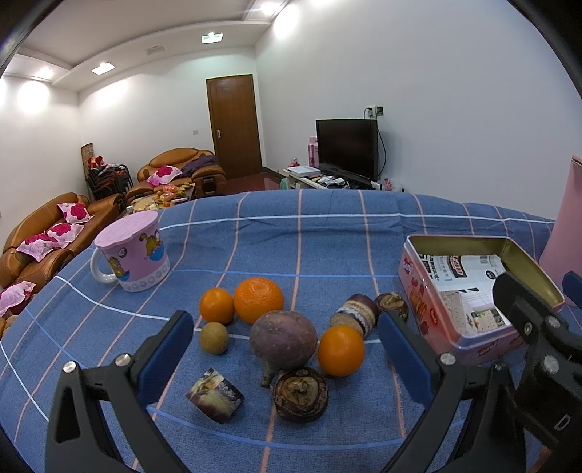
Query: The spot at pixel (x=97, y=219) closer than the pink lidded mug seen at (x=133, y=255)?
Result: no
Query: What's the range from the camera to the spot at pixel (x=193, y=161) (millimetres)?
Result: about 3152 millimetres
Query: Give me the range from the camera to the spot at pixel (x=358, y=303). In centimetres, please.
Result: about 17.4 centimetres
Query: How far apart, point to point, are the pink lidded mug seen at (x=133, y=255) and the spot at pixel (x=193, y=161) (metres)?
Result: about 3.482 metres
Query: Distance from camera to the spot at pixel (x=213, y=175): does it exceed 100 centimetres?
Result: yes
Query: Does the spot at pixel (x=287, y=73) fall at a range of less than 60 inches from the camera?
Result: no
